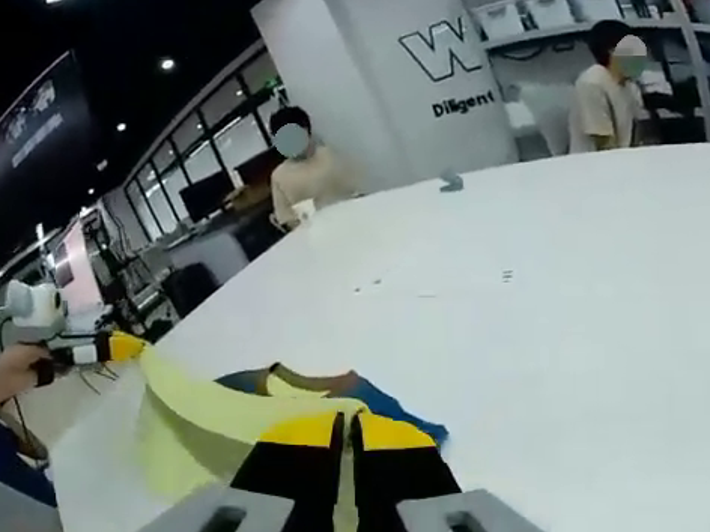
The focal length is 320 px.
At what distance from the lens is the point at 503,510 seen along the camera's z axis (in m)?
0.05

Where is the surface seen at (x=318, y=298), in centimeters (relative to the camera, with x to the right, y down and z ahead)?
(-6.2, 5.5, 53.7)

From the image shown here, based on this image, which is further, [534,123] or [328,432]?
[534,123]

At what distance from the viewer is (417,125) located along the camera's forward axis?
246.2 cm

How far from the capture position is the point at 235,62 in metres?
3.29

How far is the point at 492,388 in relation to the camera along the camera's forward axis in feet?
0.81

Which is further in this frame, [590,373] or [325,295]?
[325,295]

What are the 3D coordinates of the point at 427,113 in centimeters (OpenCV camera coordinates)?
(61.7, -126.3, 237.5)

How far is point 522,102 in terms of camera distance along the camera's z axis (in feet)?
4.98

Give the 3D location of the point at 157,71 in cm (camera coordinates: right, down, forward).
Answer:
(-234.3, -237.6, 274.1)

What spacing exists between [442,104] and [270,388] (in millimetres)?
2561

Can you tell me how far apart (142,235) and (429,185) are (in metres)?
6.21

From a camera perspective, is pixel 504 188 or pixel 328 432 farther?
pixel 504 188

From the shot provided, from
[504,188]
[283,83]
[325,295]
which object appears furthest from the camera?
[283,83]

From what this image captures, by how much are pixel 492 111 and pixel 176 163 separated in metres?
4.89

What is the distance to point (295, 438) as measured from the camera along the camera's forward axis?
0.284ft

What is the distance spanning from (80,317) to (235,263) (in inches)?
67.02

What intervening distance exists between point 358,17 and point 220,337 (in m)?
2.79

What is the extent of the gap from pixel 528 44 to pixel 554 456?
2.42 meters

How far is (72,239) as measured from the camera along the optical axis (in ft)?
1.90

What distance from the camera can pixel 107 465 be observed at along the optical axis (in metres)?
0.29

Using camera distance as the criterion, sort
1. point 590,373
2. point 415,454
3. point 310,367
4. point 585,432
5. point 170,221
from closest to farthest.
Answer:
point 415,454, point 585,432, point 590,373, point 310,367, point 170,221

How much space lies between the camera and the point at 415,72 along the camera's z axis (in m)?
2.23
